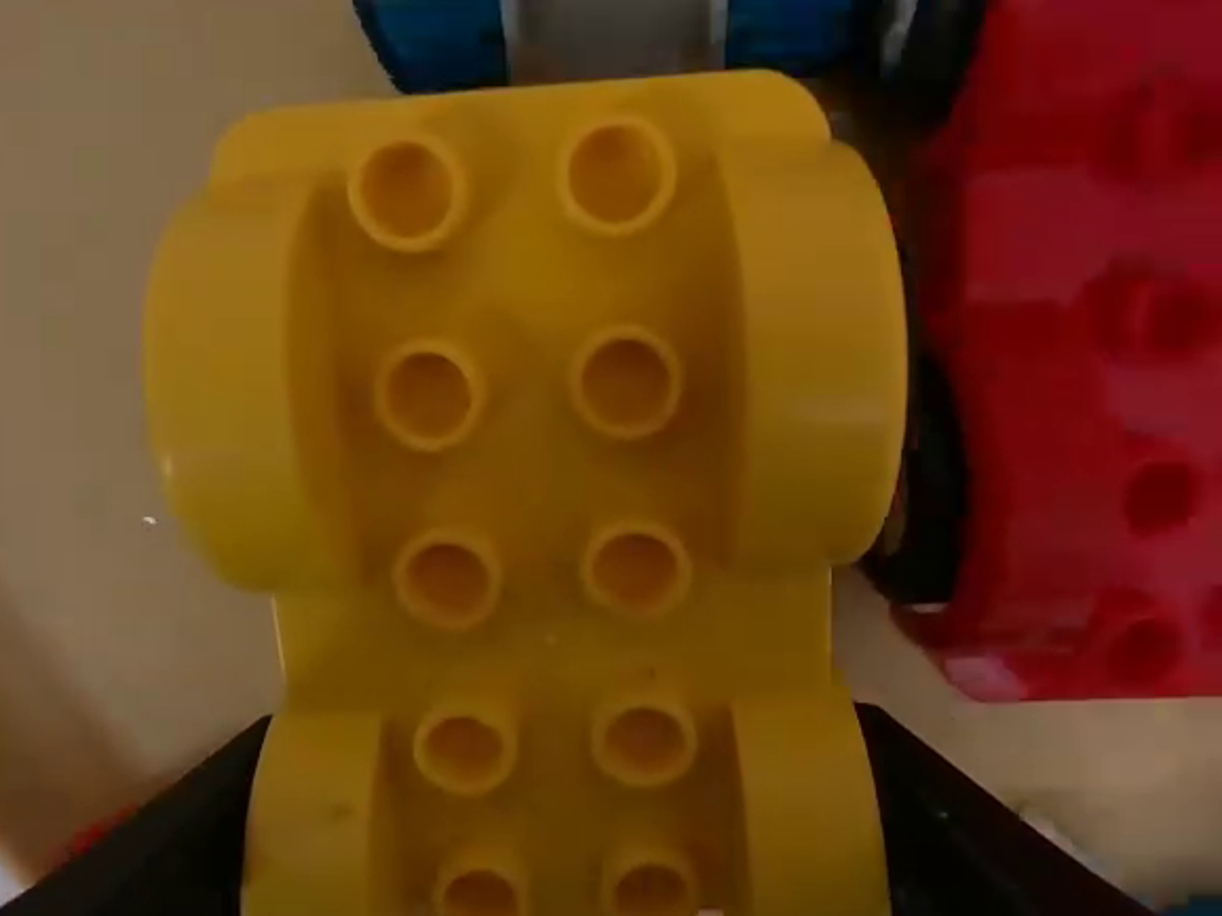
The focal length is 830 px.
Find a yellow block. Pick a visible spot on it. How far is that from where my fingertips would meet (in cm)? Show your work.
Where the fingertips would meet: pixel (568, 756), depth ~ 9.5 cm
Yellow block: pixel (526, 374), depth ~ 6.8 cm
Forward = object depth - fingertip depth = 6.8 - 9.5 = -2.7 cm
Right of the fingertips ~ -0.4 cm
Down from the fingertips ~ -4.1 cm
Distance = sqrt(forward**2 + right**2 + down**2) = sqrt((-2.7)**2 + (-0.4)**2 + (-4.1)**2) = 4.9 cm
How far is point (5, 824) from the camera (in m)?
0.121
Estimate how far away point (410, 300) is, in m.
0.067
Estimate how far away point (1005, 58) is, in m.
0.067
